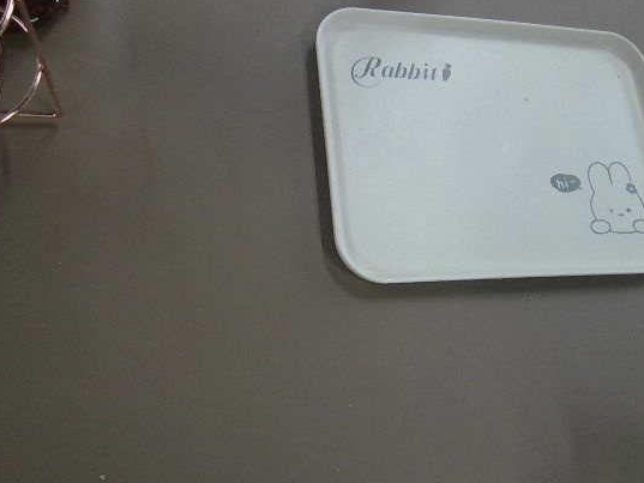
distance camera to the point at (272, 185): 15.6 inches
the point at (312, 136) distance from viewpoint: 16.4 inches
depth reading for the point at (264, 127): 16.1 inches
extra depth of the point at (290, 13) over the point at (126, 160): 2.6 inches
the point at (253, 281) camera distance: 14.7 inches
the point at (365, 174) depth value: 16.4 inches
